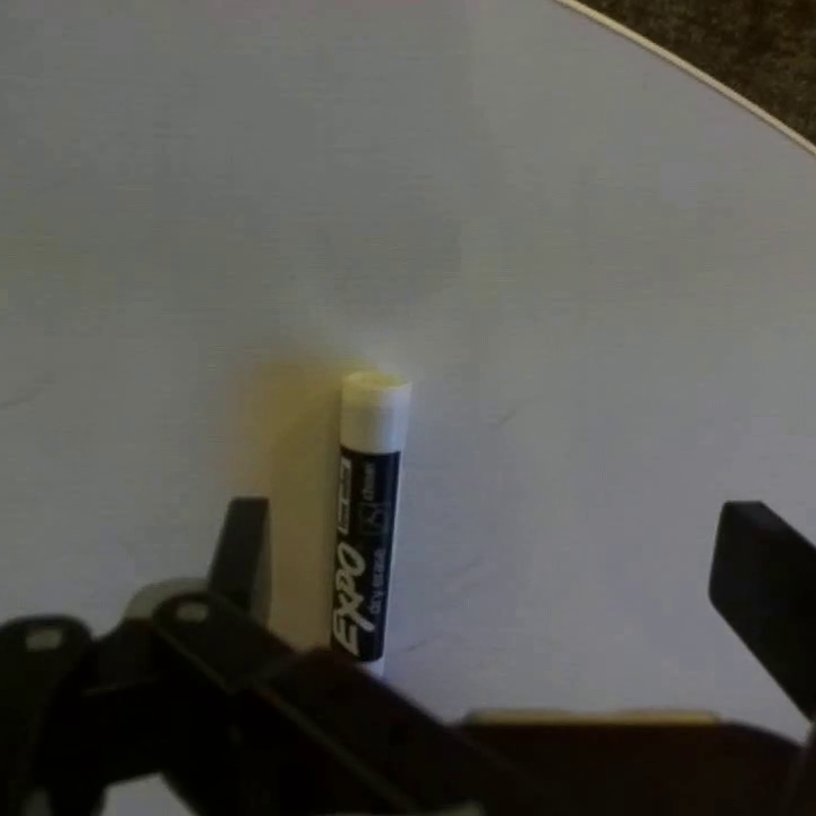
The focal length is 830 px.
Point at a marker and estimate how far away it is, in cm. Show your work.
Position in the image: (376, 392)
Endpoints: (335, 518), (394, 524)
Apparent size = sqrt((394 - 335)^2 + (524 - 518)^2) = 59 px
Actual size ≈ 1.6 cm
Depth = focal length * actual size / apparent size = 830 * 1.6 / 59 = 22.5 cm
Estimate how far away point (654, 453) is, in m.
0.25
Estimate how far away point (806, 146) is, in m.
0.23
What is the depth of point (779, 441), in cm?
25.8
